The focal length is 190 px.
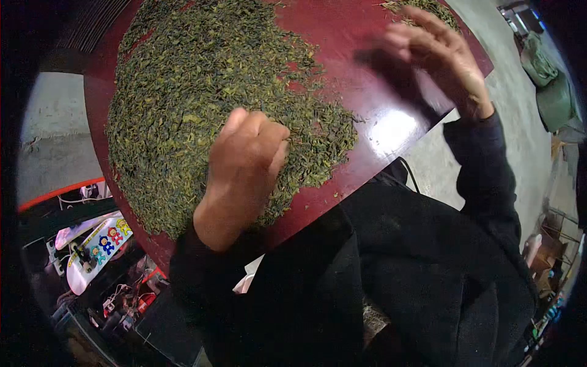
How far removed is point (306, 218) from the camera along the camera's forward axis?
10.32 inches

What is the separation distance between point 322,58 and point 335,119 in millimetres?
91

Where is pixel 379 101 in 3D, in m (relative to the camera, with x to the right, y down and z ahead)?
(0.103, -0.115, 0.223)

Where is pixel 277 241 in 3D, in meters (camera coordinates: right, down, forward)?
(-0.041, 0.085, 0.279)

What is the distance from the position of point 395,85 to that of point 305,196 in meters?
0.206

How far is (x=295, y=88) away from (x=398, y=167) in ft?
0.826

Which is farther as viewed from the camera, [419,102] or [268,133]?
[419,102]

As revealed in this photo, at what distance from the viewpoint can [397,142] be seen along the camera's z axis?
0.232 meters

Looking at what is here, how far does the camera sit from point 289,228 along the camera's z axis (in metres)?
0.267

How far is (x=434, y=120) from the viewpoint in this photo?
221mm

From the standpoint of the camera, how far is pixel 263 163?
0.155m

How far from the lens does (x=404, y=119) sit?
225mm

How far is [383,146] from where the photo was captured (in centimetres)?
23.4

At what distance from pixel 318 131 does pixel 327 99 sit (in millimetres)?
45

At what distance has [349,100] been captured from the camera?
0.737 feet

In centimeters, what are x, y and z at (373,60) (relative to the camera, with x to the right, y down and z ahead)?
(10.0, -17.8, 21.2)

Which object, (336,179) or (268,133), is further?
(336,179)

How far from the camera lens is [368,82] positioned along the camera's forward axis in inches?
8.58

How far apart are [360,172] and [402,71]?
0.549ft

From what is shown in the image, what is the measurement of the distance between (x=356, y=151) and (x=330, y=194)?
0.067 m
